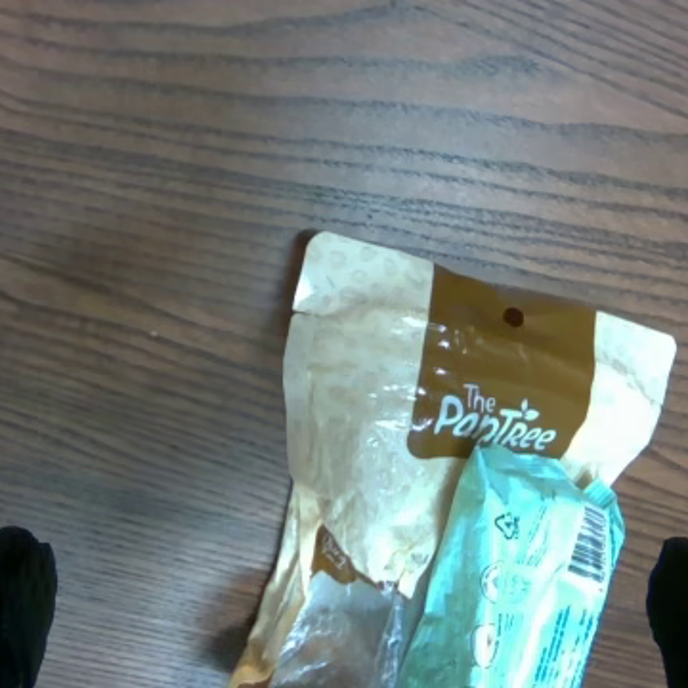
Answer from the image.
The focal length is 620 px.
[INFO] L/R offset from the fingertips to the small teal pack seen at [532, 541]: Right: 6.1 centimetres
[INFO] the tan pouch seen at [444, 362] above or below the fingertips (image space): Above
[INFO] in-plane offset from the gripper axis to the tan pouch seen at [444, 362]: Right: 3.2 centimetres; down: 2.1 centimetres
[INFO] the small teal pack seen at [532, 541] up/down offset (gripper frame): Down: 7.3 centimetres
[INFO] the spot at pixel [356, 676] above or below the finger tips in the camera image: Below
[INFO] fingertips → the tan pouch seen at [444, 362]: 11.4 centimetres
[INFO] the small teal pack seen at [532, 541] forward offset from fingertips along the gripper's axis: 8.1 centimetres
